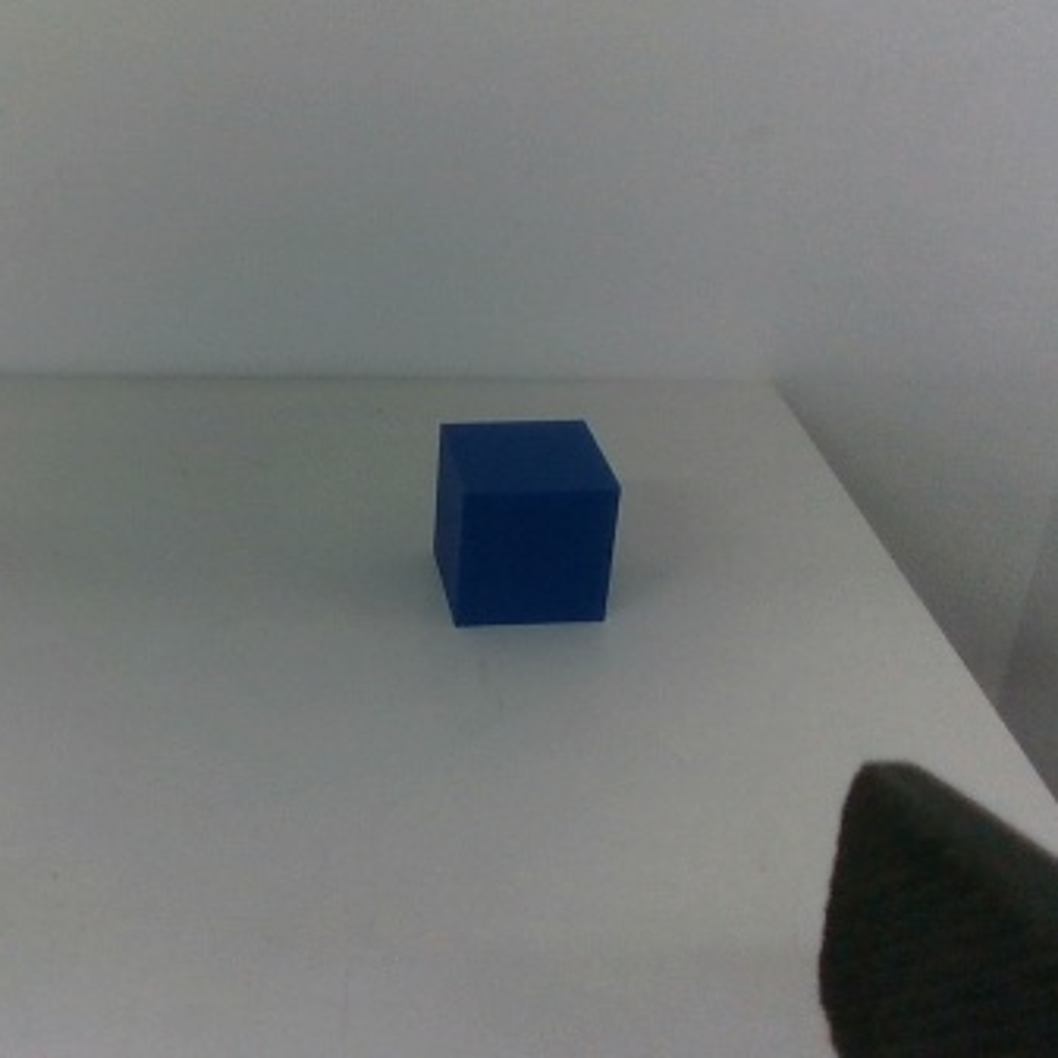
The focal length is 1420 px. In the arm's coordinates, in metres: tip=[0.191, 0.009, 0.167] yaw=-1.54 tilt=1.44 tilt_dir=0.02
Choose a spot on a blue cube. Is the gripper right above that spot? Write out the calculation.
Blue cube: pixel (529, 519)
Spot straight below the gripper: below the image
Offset right in the image ≈ 0.063 m
Offset up in the image ≈ 0.305 m
Image right, in the arm's axes = (cos(yaw), sin(yaw)) = (cos(-1.54), sin(-1.54)) = (0.031, -1.000)
Image up, in the arm's axes = (-sin(yaw), cos(yaw)) = (1.000, 0.031)
Move = offset right · image right + offset up · image up = 0.063 · (0.031, -1.000) + 0.305 · (1.000, 0.031) = (0.307, -0.054) m
Goal = tip + move = (0.191, 0.009) + (0.307, -0.054) = (0.498, -0.045) m
Distance to move = √(0.307² + (-0.054)²) = 0.312 m
Lined up (within 0.02 m)? 0.312 ≥ 0.02, so no
